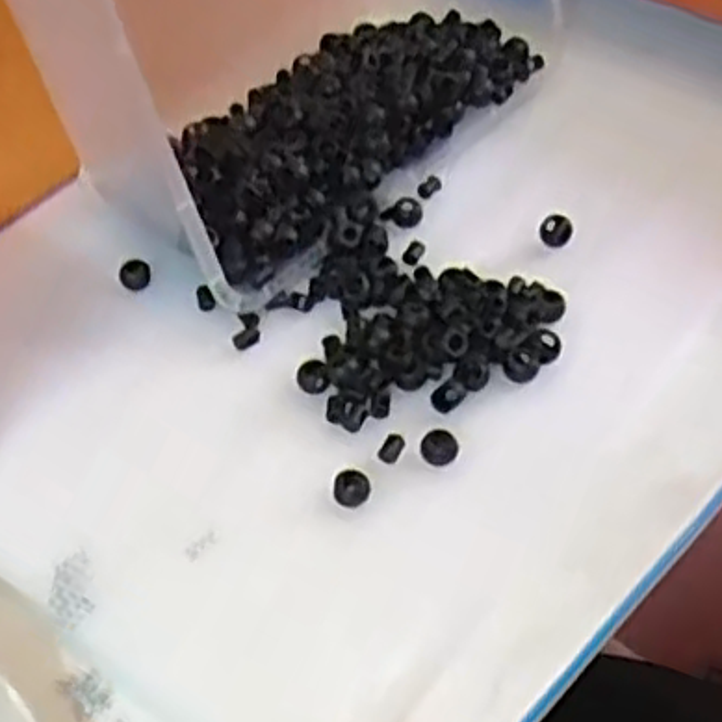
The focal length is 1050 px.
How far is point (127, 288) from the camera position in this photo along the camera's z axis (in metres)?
0.598

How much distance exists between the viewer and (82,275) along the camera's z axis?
2.007ft

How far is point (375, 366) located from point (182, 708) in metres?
0.194

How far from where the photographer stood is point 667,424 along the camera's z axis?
0.517m

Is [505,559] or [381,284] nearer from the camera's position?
[505,559]

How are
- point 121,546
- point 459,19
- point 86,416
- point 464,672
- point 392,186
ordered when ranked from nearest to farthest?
point 464,672
point 121,546
point 86,416
point 392,186
point 459,19

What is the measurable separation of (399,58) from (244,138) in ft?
0.393

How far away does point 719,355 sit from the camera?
0.541 metres

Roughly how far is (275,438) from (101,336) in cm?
13.0

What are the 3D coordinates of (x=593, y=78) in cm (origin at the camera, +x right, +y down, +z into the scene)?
(14.5, -17.4, 68.3)

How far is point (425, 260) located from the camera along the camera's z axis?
23.36 inches

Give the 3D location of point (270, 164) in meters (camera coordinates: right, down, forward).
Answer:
(-0.052, -0.110, 0.612)

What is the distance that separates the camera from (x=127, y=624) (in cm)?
45.3

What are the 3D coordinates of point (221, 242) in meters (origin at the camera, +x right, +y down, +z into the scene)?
(-0.074, -0.062, 0.570)

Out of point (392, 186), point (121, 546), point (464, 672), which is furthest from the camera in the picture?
point (392, 186)

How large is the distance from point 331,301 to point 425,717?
241mm

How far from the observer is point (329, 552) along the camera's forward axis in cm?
47.0

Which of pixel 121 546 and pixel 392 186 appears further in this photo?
pixel 392 186

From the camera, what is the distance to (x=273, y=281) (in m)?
0.576

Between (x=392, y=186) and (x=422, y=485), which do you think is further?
(x=392, y=186)

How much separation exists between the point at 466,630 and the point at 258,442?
0.454 ft

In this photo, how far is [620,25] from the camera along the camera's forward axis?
2.398 ft

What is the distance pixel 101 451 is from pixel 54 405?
0.048 meters
